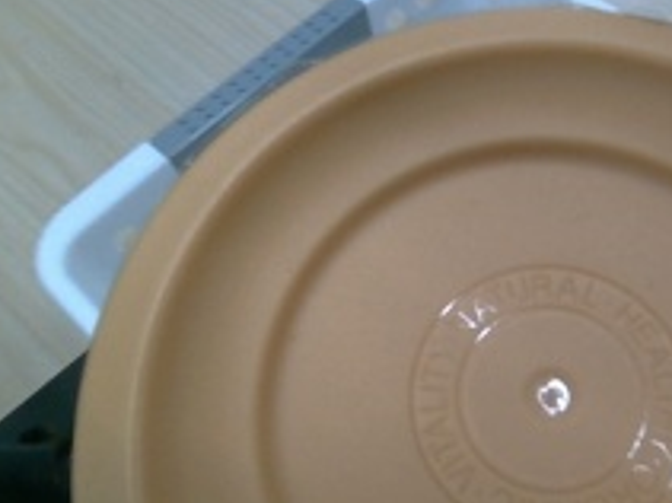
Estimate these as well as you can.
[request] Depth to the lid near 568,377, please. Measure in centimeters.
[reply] The distance between the lens and the lid near 568,377 is 7.0 cm.
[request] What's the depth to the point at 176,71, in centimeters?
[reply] From where the picture was taken, the point at 176,71 is about 34.1 cm away.
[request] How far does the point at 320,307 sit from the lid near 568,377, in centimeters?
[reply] The distance separating the lid near 568,377 and the point at 320,307 is roughly 2.8 cm.
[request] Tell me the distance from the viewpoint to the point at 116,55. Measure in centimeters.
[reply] The point at 116,55 lies at roughly 35.3 cm from the camera.
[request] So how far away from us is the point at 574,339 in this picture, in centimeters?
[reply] The distance between the lens and the point at 574,339 is 7.1 cm.
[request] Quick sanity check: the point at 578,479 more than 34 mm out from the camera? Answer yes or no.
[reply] Yes.
